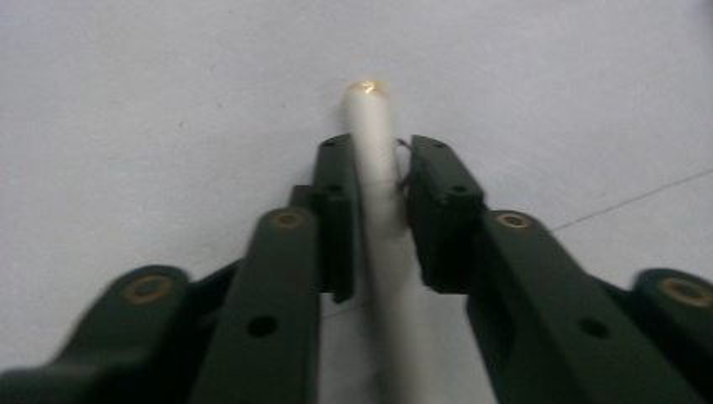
**Can you estimate how far the surface at (x=604, y=276) is from the white pen at (x=375, y=159)? [millimeters] Roughly is fine. Spell it out.**
eighty-three millimetres

**does the surface at (x=525, y=244) sit further than 30 millimetres away from the lens**
yes

**Please tell me the depth of the white pen at (x=375, y=159) as seen from the camera. [millimeters] Roughly is fine. Spell it out.**
ninety-seven millimetres

**Distance of the surface at (x=190, y=194) from camera < 200 millimetres?**
yes

**How far from the surface at (x=424, y=202) is the surface at (x=525, y=244)? [millimeters] Roughly is fine. Spell it out.**
twenty-four millimetres

**What's the as-the-crow-flies distance from the surface at (x=638, y=224) to the surface at (x=402, y=226)? [millimeters] Roughly is fine. Spell it out.**
seventy-nine millimetres

**Which has more distance from the camera: the surface at (x=424, y=202) or the surface at (x=638, y=224)?**
the surface at (x=638, y=224)

**how far is it the surface at (x=712, y=191) to the surface at (x=190, y=194)
[millimeters] Roughly is fine. Spell it out.**
one hundred sixty-three millimetres

